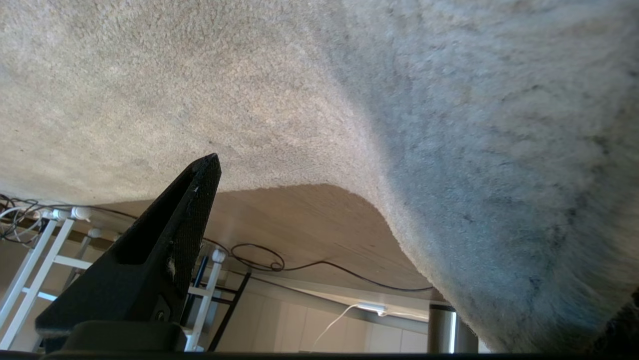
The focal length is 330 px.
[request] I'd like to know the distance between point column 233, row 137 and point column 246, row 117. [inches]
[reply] About 1.9 in.
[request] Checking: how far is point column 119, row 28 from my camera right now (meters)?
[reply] About 0.199 m.
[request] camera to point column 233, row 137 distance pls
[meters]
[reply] About 0.313 m.
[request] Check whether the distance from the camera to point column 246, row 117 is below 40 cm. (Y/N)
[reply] Y.
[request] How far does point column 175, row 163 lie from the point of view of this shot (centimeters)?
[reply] About 42.0 cm.
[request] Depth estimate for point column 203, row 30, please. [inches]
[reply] About 7.4 in.
